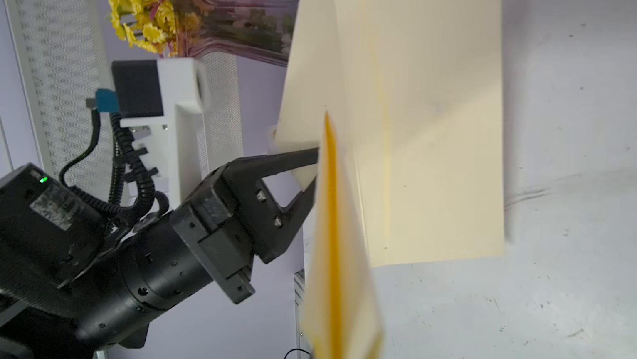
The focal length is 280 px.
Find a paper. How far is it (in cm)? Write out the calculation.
Position in the image: (394, 60)
Edge pixels: (283, 99), (501, 97)
Size in pixels = √((501 − 283)² + (99 − 97)²) = 218 px
Actual size ≈ 16.2 cm
Distance from the camera = focal length × actual size ÷ size in pixels = 280 × 16.2 ÷ 218 = 20.8 cm
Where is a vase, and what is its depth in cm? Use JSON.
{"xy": [242, 23], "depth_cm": 32.2}
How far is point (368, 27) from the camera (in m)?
0.195
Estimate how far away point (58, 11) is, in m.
0.339
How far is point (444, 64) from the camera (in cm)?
20.3
